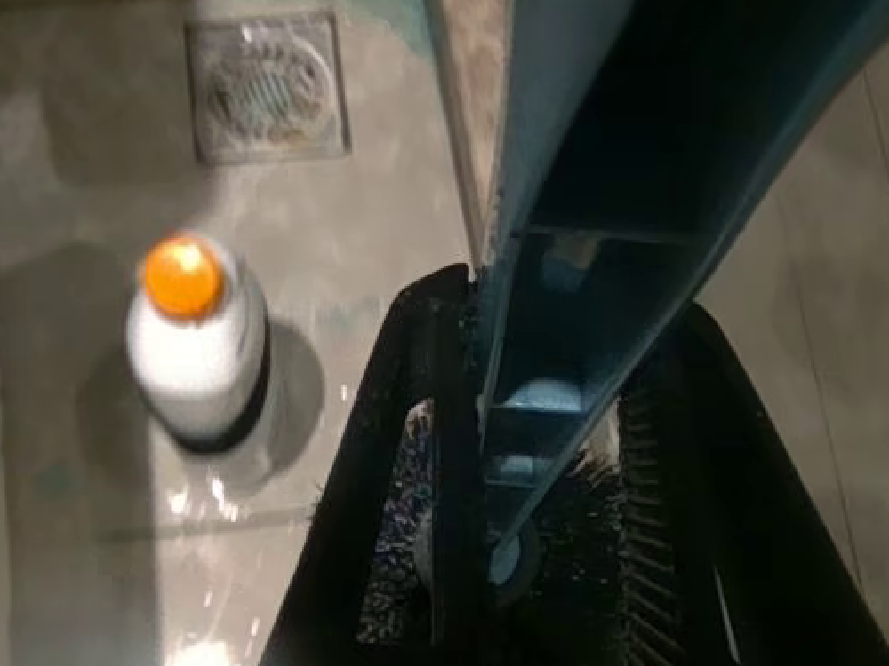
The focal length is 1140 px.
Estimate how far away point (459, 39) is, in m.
0.721
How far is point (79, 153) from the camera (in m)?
0.712
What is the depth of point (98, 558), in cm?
66.3
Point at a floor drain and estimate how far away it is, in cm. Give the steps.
Pixel: (262, 86)
Opposite edges: (192, 94), (341, 78)
Apparent size = √((341 − 192)² + (94 − 78)²) = 150 px
True size ≈ 9.6 cm
Depth = focal length × true size ÷ apparent size = 1140 × 9.6 ÷ 150 = 73.0 cm
